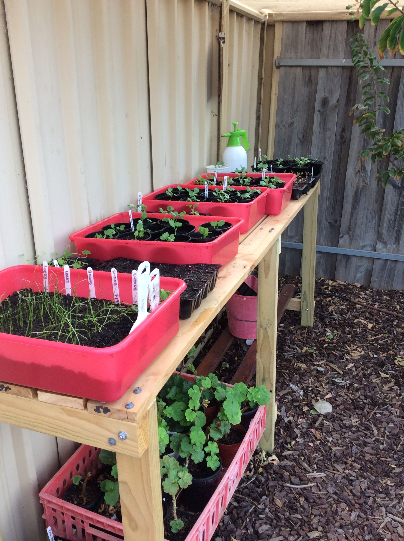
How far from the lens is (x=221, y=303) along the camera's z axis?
1109 millimetres

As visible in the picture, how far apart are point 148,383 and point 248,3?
2.97 m

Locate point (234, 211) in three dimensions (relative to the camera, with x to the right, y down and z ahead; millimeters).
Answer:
(129, -232, 1663)

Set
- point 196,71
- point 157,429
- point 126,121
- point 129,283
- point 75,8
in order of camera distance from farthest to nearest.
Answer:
1. point 196,71
2. point 126,121
3. point 75,8
4. point 129,283
5. point 157,429

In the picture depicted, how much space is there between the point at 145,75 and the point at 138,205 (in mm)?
563

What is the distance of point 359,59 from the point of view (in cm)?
279

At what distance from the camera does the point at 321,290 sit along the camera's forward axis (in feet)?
11.8

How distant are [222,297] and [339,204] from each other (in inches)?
106

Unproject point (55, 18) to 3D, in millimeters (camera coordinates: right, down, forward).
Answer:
(-435, -748, 1250)

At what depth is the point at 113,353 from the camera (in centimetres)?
70

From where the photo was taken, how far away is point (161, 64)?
1876 mm

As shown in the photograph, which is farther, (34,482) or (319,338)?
(319,338)

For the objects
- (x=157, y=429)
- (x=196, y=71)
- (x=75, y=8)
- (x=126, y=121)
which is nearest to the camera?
(x=157, y=429)

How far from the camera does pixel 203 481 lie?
4.84 ft

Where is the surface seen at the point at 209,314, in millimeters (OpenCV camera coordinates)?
(18, 108, 1046)

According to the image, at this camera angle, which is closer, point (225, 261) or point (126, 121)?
point (225, 261)

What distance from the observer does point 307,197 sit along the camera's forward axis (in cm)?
231

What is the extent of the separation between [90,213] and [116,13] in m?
0.74

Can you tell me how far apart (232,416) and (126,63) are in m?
1.38

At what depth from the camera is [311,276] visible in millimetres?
3086

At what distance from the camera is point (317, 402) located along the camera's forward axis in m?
2.34

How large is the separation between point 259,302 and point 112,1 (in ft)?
4.20

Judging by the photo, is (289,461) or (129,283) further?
(289,461)
